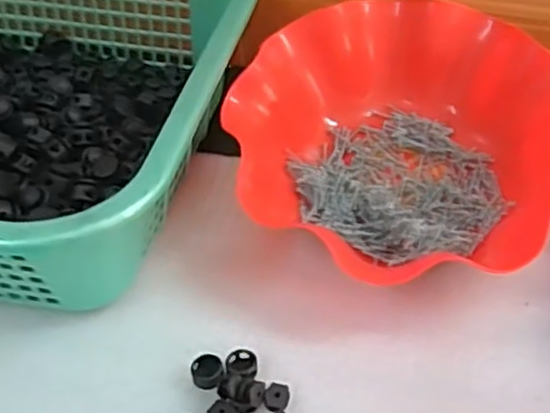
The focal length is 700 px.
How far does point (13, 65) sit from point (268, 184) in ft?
0.801

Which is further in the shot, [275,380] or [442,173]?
[442,173]

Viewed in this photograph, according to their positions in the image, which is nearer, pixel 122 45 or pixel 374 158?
pixel 374 158

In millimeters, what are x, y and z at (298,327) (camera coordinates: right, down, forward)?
(15, 71, 410)

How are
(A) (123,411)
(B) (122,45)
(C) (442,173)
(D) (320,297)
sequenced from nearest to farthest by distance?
1. (A) (123,411)
2. (D) (320,297)
3. (C) (442,173)
4. (B) (122,45)

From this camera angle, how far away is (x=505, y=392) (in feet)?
1.209

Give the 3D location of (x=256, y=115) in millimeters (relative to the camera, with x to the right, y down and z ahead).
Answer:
(-11, -63, 486)

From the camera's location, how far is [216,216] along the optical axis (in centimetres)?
46.6

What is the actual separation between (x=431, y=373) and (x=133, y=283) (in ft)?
0.605

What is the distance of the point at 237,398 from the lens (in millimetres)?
364

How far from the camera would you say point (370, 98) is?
1.648ft

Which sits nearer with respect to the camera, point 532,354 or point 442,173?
point 532,354

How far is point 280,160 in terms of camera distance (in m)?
0.473

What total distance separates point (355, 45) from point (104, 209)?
0.243 meters

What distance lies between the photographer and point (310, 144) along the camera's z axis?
0.488m

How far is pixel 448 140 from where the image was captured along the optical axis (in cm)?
49.0

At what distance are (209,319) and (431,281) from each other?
136mm

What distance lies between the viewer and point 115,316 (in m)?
0.422

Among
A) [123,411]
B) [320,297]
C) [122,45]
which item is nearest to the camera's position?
[123,411]

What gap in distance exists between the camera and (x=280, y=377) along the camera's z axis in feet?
1.268

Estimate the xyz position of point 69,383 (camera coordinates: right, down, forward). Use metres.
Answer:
(-0.109, 0.097, 0.398)

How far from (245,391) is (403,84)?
254 millimetres
